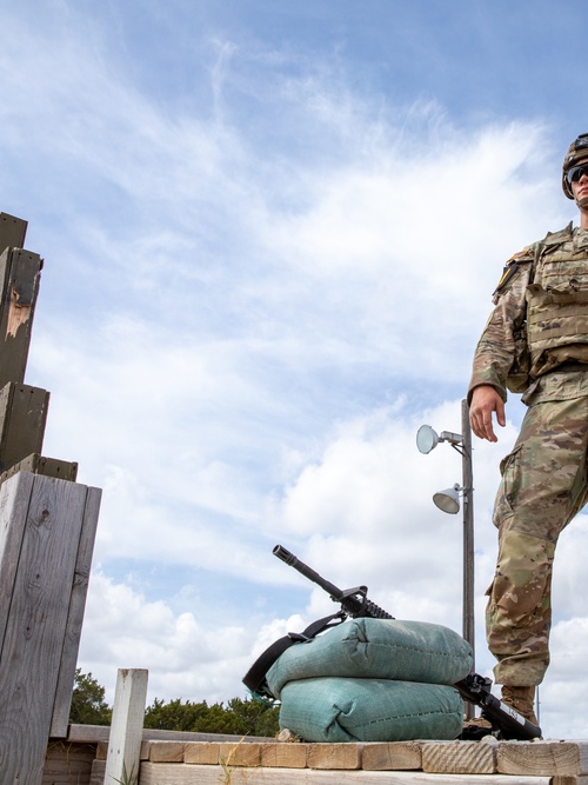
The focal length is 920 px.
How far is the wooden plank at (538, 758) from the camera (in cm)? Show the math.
Endpoints: (496, 760), (580, 758)
Actual size ≈ 14.9 cm
Apparent size = sqrt((580 - 496)^2 + (760 - 758)^2) = 84 px
Distance = focal length * actual size / apparent size = 920 * 14.9 / 84 = 163.2 cm
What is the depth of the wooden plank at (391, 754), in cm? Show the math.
Endpoints: (361, 756), (421, 756)
Actual size ≈ 12.2 cm
Apparent size = 421 - 361 = 60 px
Distance = focal length * actual size / apparent size = 920 * 12.2 / 60 = 187.1 cm
